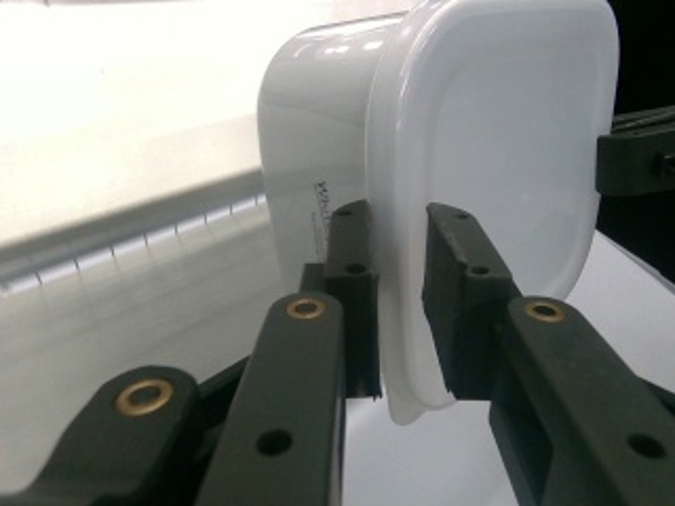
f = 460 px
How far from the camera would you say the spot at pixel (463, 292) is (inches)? 3.2 in.
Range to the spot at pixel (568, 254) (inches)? 7.3 in.
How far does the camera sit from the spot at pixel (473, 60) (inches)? 5.1 in.
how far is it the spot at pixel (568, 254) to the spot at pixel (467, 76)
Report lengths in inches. 3.8 in.
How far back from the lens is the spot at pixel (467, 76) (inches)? 5.1 in.
